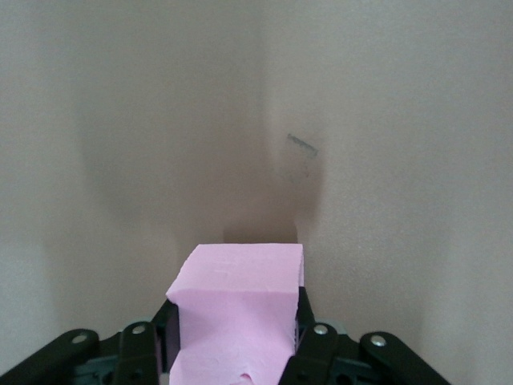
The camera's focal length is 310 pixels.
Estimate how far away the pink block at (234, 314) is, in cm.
12.6
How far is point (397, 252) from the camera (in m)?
0.19
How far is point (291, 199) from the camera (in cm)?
18.6
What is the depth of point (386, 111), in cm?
17.0
